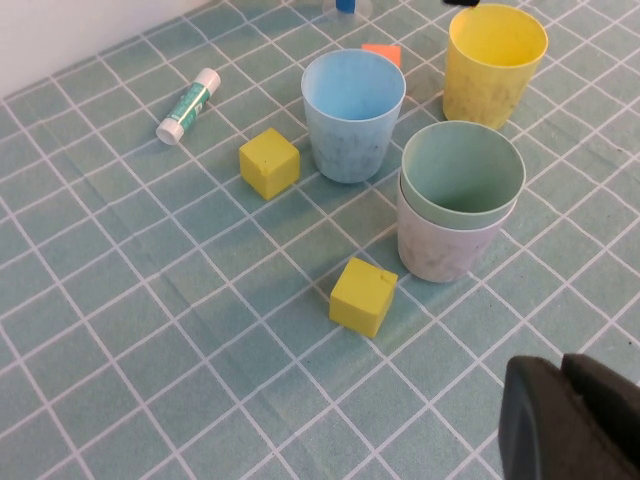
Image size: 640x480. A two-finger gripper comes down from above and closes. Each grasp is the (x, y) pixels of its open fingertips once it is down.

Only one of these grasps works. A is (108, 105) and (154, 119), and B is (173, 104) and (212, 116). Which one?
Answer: B

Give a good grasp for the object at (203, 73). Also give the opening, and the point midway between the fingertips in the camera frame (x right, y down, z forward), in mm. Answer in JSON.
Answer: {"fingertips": [[167, 105], [218, 116]], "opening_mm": 49, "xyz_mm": [-115, -120, 544]}

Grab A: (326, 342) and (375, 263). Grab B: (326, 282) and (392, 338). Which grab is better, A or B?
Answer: B

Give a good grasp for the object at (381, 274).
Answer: [[336, 257], [380, 363]]

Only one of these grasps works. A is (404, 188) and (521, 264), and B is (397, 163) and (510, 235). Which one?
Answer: B

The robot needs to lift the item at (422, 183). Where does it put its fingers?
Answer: [[388, 177], [523, 213]]

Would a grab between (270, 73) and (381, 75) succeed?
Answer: No

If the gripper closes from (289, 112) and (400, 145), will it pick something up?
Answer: Yes

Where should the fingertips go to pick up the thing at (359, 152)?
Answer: [[293, 109], [410, 116]]

